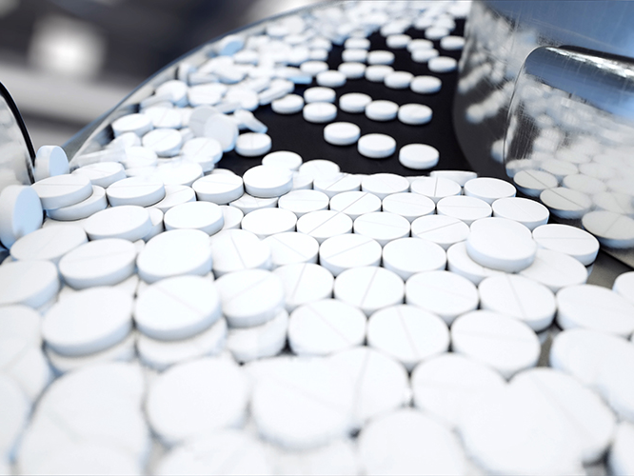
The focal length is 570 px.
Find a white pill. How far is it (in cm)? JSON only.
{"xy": [303, 404], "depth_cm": 5.7}
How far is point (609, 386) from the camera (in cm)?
5.8
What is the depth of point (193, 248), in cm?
7.3
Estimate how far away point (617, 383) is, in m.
0.06
